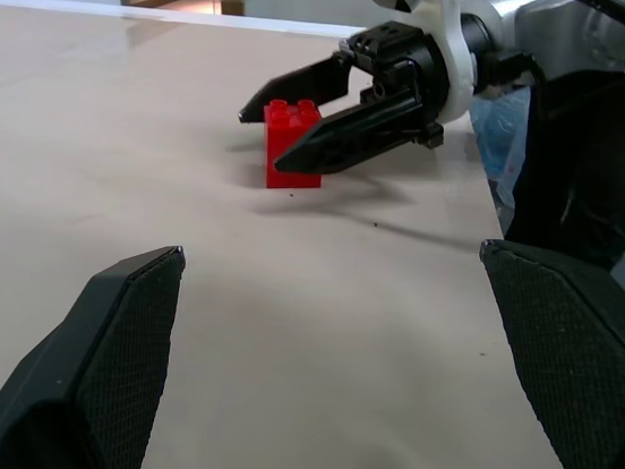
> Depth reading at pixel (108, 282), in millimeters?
74 millimetres.
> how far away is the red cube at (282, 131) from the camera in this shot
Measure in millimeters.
217 millimetres.
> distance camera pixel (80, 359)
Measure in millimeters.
59 millimetres.
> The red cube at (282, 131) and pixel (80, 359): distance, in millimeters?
173 millimetres.
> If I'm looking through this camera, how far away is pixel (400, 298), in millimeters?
176 millimetres.
